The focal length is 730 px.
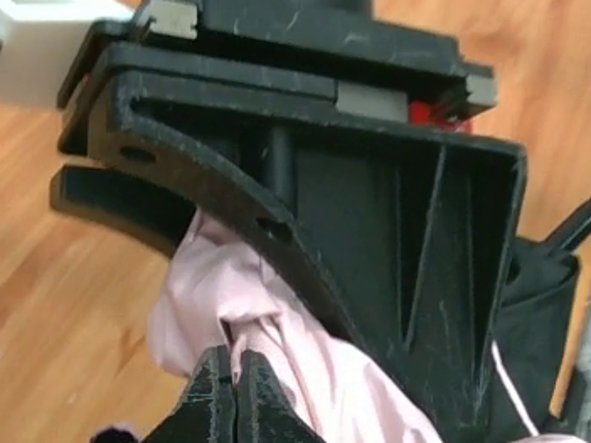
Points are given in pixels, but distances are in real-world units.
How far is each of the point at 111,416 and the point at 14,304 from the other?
0.076 meters

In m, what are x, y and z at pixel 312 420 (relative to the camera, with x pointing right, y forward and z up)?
(0.003, 0.152, -0.042)

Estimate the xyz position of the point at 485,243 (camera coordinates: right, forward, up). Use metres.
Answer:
(0.046, 0.183, -0.006)

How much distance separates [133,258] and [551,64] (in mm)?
347

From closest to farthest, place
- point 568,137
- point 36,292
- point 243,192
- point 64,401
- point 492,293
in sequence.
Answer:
point 243,192
point 492,293
point 64,401
point 36,292
point 568,137

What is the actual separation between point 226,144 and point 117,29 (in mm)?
33

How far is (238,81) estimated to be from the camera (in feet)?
0.488

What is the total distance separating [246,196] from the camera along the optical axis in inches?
5.85

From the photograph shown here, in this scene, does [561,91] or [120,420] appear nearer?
[120,420]

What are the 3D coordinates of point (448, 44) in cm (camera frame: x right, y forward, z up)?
(3.6, 17.8, 4.1)

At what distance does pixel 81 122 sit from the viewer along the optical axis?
0.165 meters

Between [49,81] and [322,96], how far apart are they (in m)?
0.065

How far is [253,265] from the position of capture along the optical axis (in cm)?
16.7

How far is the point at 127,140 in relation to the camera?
141mm

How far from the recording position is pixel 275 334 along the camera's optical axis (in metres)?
0.158

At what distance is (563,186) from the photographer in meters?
0.474

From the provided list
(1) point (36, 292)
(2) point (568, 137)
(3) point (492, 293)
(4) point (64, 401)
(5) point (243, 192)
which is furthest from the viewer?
(2) point (568, 137)

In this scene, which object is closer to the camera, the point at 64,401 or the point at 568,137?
the point at 64,401

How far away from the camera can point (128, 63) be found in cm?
14.0

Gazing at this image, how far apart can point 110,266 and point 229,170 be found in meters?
0.237

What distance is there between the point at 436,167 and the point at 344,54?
3.4 centimetres

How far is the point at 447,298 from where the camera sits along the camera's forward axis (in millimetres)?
180

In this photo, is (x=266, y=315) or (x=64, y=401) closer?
(x=266, y=315)
